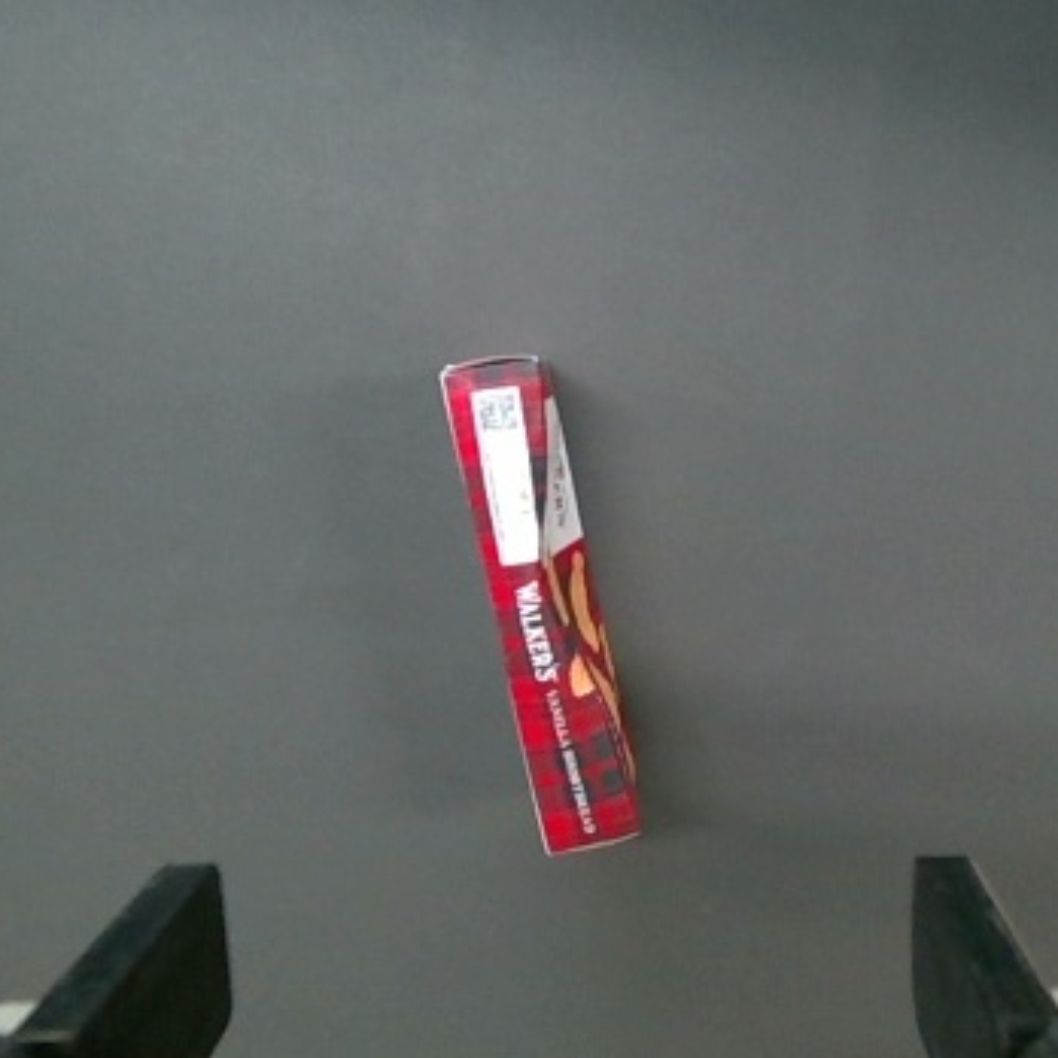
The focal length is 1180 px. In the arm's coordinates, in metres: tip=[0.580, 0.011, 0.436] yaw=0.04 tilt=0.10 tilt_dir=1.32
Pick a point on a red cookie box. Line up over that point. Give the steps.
Red cookie box: pixel (551, 609)
Where the gripper would land: (594, 535)
Gap right in the picture ≈ -0.017 m
Gap up in the picture ≈ -0.020 m
Picture right, in the arm's axes = (cos(yaw), sin(yaw)) = (cos(0.04), sin(0.04)) = (0.999, 0.040)
Picture up, in the arm's axes = (-sin(yaw), cos(yaw)) = (-0.040, 0.999)
Move = gap right × picture right + gap up × picture up = -0.017 × (0.999, 0.040) + (-0.020) × (-0.040, 0.999) = (-0.016, -0.021) m
Goal = tip + move = (0.580, 0.011) + (-0.016, -0.021) = (0.564, -0.010) m
Length of the move = √((-0.016)² + (-0.021)²) = 0.026 m
Lined up before moving (within 0.02 m)? 0.026 ≥ 0.02, so no
